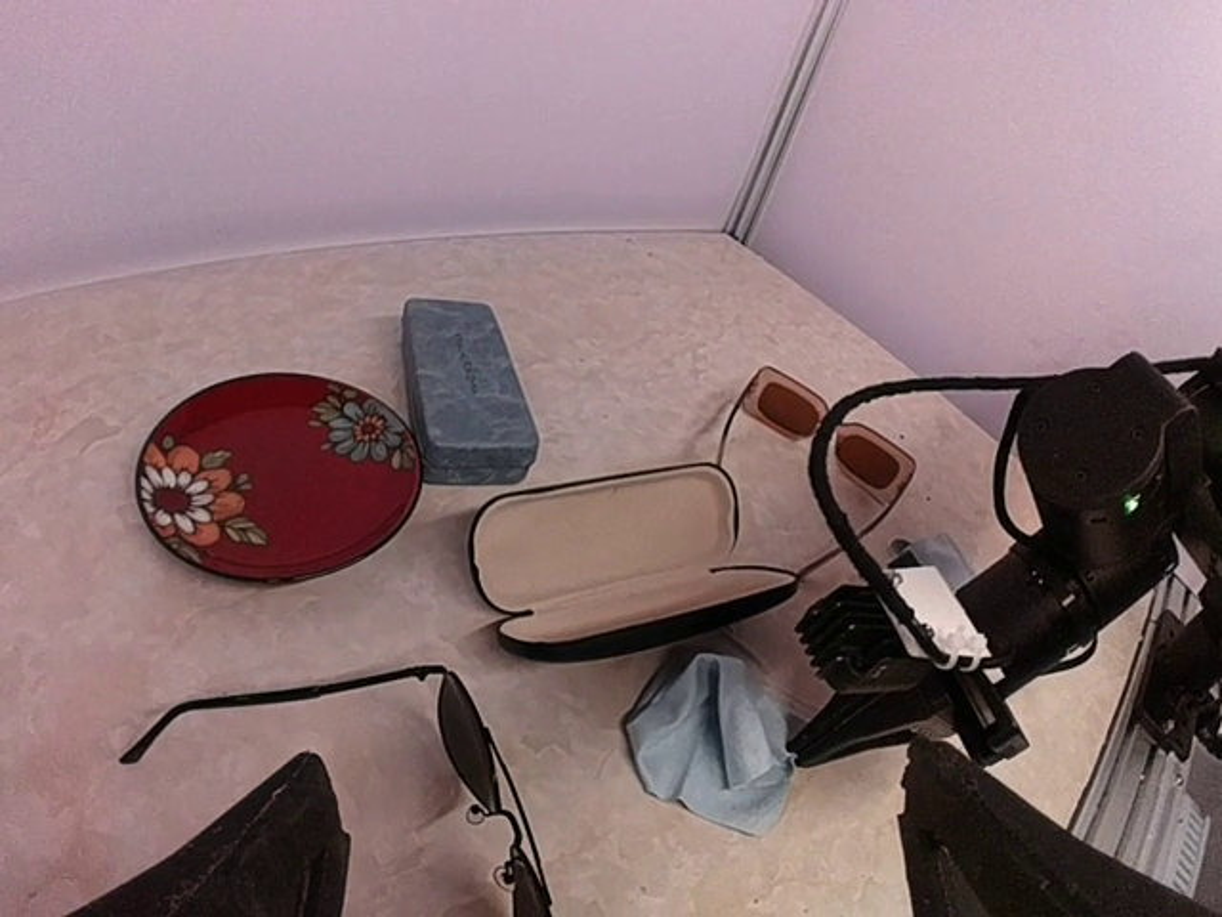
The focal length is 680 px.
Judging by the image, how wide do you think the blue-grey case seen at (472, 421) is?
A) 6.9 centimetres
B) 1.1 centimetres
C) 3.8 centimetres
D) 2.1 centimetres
A

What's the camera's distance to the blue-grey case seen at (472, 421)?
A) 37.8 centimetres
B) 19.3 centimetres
A

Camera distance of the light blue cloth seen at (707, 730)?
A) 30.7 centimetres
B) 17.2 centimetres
A

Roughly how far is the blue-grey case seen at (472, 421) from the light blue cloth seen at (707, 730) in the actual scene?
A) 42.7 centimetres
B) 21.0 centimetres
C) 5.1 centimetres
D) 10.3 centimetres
B

